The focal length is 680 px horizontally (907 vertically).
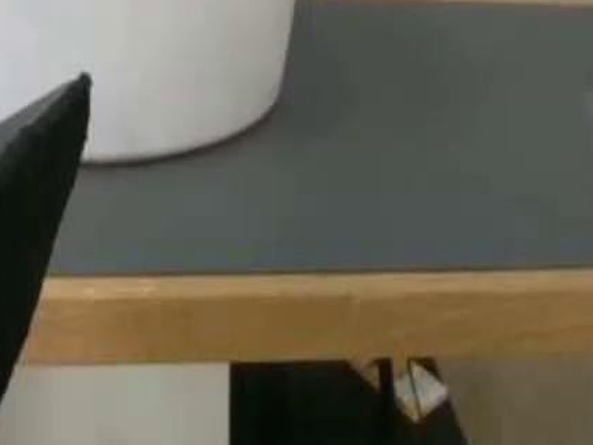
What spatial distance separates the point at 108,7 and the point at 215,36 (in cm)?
5.3

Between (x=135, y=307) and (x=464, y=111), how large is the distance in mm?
232

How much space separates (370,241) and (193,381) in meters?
0.846

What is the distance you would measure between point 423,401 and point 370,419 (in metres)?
0.114

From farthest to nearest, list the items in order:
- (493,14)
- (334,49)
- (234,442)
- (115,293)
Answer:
(234,442)
(493,14)
(334,49)
(115,293)

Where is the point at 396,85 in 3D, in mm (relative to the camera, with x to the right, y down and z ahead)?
(65, -67, 435)

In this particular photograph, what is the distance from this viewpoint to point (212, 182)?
1.045 ft

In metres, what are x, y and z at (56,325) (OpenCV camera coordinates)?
(-0.089, 0.028, 0.256)

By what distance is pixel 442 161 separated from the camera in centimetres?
34.8

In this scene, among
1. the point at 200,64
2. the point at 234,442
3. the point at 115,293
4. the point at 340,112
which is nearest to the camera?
the point at 115,293

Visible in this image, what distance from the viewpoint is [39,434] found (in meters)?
1.087

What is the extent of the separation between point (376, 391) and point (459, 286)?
45.60 inches

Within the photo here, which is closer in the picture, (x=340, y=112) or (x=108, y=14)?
(x=108, y=14)

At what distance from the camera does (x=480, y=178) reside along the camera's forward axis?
33.7 cm

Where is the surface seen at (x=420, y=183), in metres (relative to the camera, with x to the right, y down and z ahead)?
(0.060, -0.015, 0.328)

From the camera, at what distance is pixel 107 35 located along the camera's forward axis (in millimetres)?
285

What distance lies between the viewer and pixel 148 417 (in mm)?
1101

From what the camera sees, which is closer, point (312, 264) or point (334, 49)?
point (312, 264)

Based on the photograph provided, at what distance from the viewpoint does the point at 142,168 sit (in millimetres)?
322

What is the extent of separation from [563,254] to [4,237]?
0.794 ft

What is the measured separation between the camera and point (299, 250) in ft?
0.920

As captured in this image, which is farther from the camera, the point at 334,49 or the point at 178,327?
the point at 334,49

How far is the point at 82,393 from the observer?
107.4 centimetres
